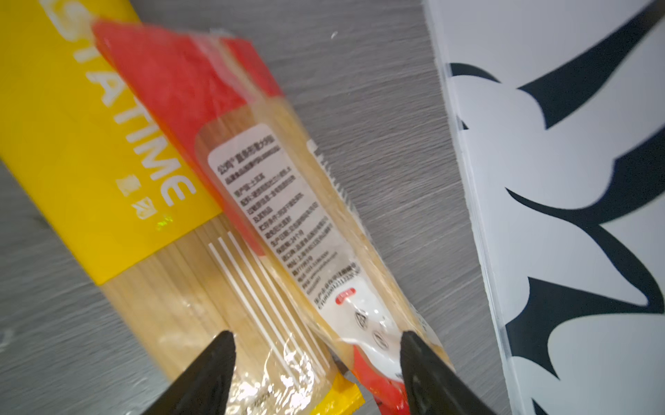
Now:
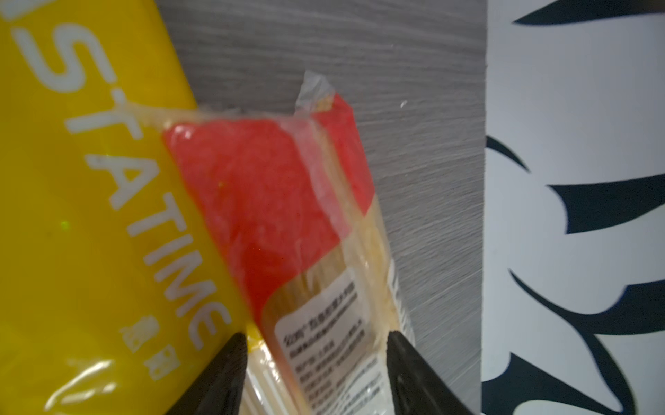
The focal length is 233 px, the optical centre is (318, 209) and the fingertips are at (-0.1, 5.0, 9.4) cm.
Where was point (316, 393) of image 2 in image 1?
[260, 216]
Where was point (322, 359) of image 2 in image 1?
[256, 187]
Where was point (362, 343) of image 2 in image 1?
[294, 183]
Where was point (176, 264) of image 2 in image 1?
[149, 144]
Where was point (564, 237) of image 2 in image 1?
[544, 133]
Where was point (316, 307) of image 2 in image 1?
[239, 145]
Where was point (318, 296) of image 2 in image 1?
[238, 137]
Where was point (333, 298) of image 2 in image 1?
[253, 141]
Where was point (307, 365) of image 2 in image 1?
[244, 190]
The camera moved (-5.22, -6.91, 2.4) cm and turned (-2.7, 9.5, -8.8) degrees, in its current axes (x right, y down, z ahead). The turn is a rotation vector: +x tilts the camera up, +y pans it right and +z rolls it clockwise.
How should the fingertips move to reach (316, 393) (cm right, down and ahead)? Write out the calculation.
Same point in image 1: (260, 216)
Lens distortion: small
With the camera's turn undone = (260, 216) rotated by (2.7, -9.5, 8.8) degrees = (217, 193)
Shift in y = 193 - 393 = -200 px
Pixels from centre = 193 - 209 = -16 px
Depth = (focal length · move down - pixels from centre · move ahead) / shift = (233 · (-6.91) - (-16) · 2.4) / (-200) = (-1610.03 - (-38.4)) / (-200) = -1571.63 / (-200) = 7.9 cm
Right of the camera ≈ 0.0 cm
Down from the camera ≈ 5.8 cm
Offset = (right, down, depth) - fingertips = (0.0, 5.8, 7.9) - (-0.1, 5.0, 9.4) = (0.1, 0.8, -1.5) cm
Is that point where the fingertips would close? yes
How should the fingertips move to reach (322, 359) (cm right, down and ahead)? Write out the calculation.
Same point in image 1: (256, 187)
Lens distortion: small
With the camera's turn undone = (256, 187) rotated by (2.7, -9.5, 8.8) degrees = (217, 161)
Shift in y = 161 - 359 = -198 px
Pixels from centre = 161 - 209 = -48 px
Depth = (focal length · move down - pixels from centre · move ahead) / shift = (233 · (-6.91) - (-48) · 2.4) / (-198) = (-1610.03 - (-115.2)) / (-198) = -1494.83 / (-198) = 7.5 cm
Right of the camera ≈ 0.1 cm
Down from the camera ≈ 4.6 cm
Offset = (right, down, depth) - fingertips = (0.1, 4.6, 7.5) - (-0.1, 5.0, 9.4) = (0.2, -0.4, -1.9) cm
Is that point where the fingertips would close? maybe
